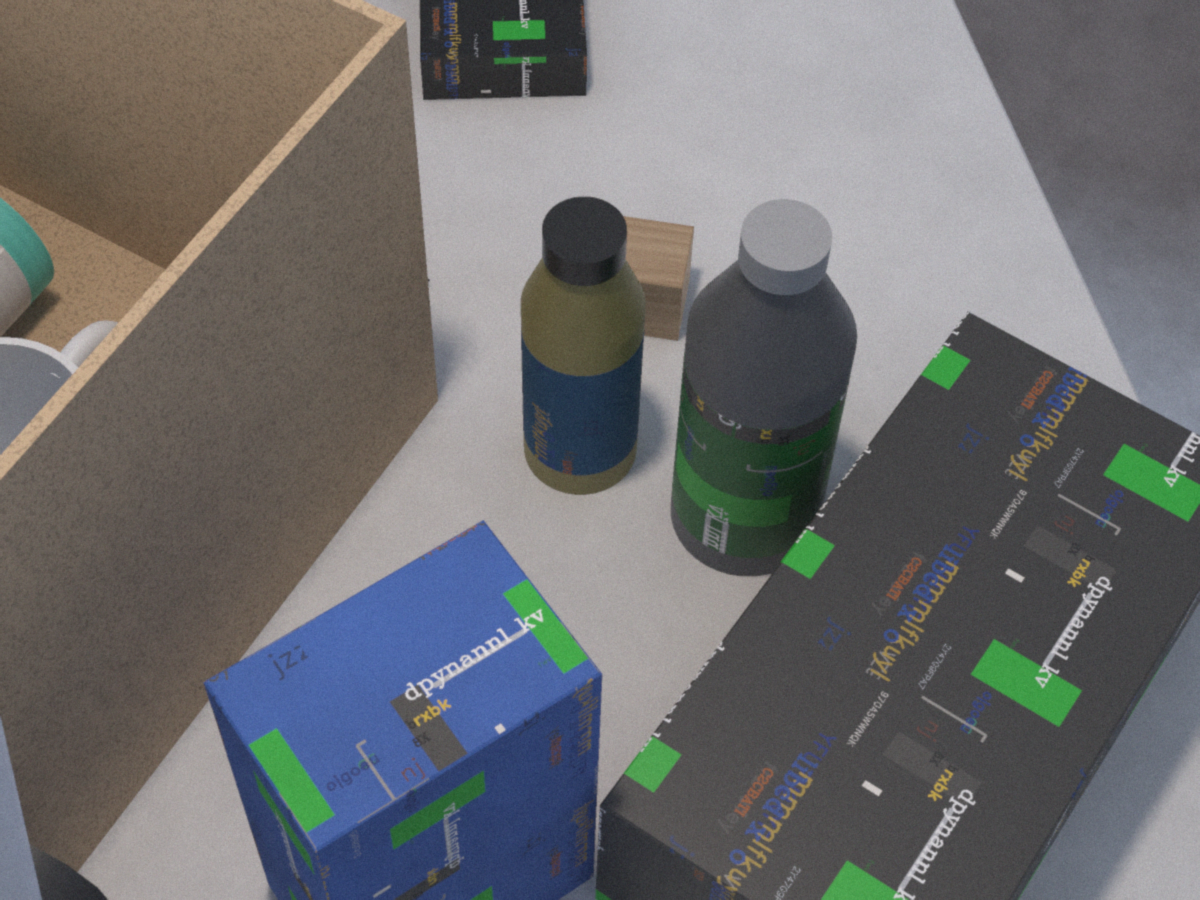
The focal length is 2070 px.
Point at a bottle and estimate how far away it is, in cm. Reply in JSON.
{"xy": [761, 394], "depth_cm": 70.9}
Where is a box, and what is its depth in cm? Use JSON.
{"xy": [421, 739], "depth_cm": 59.5}
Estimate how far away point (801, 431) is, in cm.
72.9
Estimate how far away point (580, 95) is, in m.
0.946
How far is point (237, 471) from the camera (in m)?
0.711
